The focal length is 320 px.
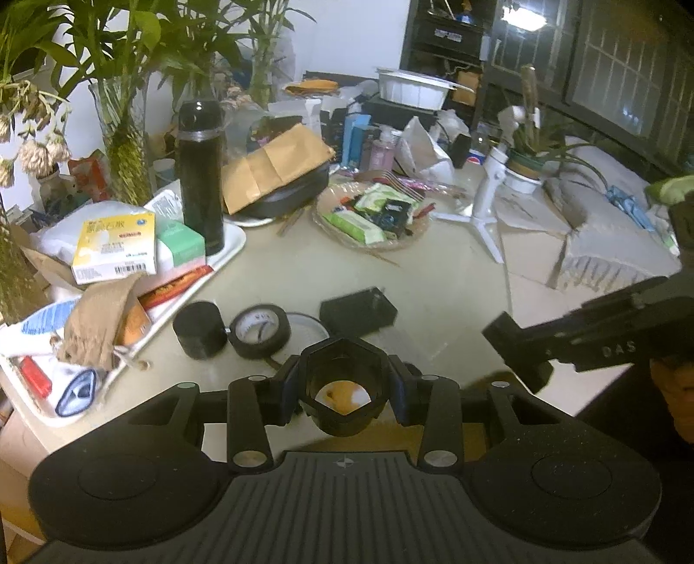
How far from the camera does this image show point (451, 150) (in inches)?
40.32

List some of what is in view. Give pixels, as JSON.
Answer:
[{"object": "barred window", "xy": [625, 78]}]

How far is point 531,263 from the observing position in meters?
1.297

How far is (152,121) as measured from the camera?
870 millimetres

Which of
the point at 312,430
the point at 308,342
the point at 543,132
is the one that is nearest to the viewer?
the point at 312,430

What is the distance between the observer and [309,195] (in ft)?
1.970

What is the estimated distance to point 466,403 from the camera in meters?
0.089

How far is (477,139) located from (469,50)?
413 mm

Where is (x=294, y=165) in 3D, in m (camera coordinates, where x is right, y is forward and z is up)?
(-0.085, 0.518, 0.210)

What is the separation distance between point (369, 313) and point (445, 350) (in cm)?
11.2

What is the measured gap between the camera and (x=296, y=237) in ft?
1.844

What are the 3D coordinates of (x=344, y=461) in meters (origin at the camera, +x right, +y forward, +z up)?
(0.000, 0.061, -0.036)

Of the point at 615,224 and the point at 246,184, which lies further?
the point at 615,224

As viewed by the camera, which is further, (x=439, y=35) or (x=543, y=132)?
(x=543, y=132)

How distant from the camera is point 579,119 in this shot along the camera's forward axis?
1.480m

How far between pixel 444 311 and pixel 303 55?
143.4cm

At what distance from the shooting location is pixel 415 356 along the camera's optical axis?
15.30 inches

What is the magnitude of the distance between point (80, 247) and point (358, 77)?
133.5 cm
